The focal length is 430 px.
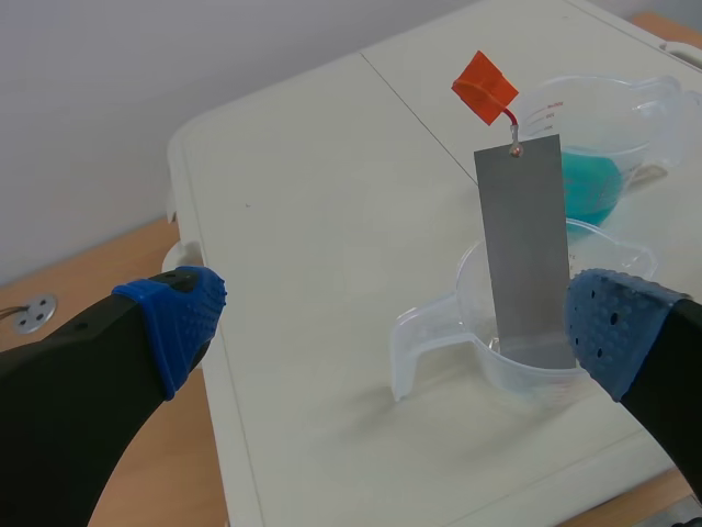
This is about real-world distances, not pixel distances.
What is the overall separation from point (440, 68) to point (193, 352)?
48.2 cm

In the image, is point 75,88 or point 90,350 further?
point 75,88

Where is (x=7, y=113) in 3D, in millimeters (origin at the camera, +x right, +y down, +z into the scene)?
(-474, -216, 582)

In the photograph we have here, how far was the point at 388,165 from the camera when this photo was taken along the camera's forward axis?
414mm

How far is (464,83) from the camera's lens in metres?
0.20

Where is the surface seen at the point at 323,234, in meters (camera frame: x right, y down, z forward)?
(-0.028, -0.033, 0.379)

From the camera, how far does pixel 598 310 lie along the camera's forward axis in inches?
3.72

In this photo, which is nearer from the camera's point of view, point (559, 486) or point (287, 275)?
point (559, 486)

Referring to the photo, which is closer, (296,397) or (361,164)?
(296,397)

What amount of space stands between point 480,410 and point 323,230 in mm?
198

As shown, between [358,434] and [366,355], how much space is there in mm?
55

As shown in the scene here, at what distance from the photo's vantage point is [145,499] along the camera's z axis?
492 mm

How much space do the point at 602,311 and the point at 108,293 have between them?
0.76 m

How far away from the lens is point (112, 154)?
0.68m

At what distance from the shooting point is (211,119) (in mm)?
521

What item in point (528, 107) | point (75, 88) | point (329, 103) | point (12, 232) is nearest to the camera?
point (528, 107)

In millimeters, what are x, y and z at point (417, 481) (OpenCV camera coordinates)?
(36, 122, 250)

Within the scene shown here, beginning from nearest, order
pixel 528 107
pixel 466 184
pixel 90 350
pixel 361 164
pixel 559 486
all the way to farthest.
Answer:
1. pixel 90 350
2. pixel 559 486
3. pixel 528 107
4. pixel 466 184
5. pixel 361 164

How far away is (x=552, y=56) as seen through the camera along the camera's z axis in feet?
1.52

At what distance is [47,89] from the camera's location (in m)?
0.58

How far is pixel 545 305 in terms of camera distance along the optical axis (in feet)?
0.80

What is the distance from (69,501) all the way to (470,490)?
0.22 metres

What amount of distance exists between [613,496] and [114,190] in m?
0.77
